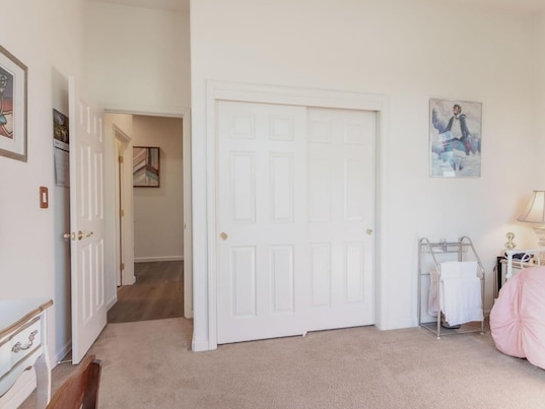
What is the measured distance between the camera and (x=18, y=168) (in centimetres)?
185

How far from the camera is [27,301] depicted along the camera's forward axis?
46.6 inches

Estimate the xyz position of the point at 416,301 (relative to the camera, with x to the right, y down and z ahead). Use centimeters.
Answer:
(140, 95, 300)

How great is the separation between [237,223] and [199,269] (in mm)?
489

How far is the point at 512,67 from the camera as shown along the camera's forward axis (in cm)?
324

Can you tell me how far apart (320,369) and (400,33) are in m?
3.00

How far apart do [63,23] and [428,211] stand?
11.9 feet

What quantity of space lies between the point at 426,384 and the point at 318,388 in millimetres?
723

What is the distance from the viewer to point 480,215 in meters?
3.16

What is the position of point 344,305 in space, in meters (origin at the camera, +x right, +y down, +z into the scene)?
(0.68, 0.96, 2.91)

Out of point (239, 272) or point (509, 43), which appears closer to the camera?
point (239, 272)

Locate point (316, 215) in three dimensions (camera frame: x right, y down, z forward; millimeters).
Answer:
(402, 103, 2847)

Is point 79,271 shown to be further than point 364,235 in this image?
No

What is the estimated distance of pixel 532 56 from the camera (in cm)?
329

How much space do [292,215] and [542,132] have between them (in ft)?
9.25

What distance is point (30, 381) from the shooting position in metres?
1.93

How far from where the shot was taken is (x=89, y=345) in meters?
2.52

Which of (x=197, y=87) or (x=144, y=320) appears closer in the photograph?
(x=197, y=87)

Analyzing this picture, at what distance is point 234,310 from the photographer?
2.63 metres

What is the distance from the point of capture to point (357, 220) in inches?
116

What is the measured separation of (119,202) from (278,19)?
3.24 metres
